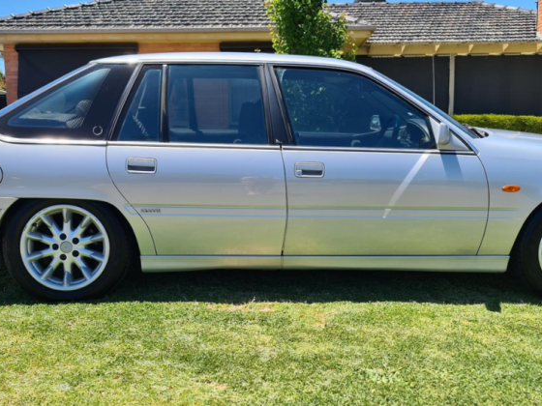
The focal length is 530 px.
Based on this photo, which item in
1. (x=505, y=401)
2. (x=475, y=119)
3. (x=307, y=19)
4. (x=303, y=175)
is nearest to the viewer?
(x=505, y=401)

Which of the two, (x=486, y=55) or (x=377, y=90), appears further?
(x=486, y=55)

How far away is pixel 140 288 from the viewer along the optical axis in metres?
3.88

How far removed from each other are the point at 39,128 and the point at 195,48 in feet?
31.8

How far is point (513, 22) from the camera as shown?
50.9 ft

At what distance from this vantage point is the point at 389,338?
2994 millimetres

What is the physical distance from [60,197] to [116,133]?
553 millimetres

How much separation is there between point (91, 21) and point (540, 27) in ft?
39.0

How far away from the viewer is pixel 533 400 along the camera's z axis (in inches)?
94.5

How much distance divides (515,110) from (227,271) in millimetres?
12710

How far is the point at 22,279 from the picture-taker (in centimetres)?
355

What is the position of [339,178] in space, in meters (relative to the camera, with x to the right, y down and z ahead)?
(0.44, -0.16, 3.46)

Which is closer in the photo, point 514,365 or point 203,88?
point 514,365

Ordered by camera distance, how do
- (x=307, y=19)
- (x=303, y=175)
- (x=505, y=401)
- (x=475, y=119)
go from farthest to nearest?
1. (x=475, y=119)
2. (x=307, y=19)
3. (x=303, y=175)
4. (x=505, y=401)

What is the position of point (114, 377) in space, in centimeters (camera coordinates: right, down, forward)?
(-76, 85, 260)

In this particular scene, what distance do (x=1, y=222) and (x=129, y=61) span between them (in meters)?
1.39

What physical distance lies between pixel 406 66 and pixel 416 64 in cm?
30

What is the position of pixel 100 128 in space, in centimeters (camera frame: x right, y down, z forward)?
(-115, -50, 358)

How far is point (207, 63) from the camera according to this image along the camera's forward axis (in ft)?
12.3

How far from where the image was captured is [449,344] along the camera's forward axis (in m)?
2.93

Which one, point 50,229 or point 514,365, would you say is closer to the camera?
point 514,365

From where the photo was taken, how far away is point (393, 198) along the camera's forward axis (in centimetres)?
348

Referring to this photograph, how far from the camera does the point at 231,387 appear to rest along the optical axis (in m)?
2.51
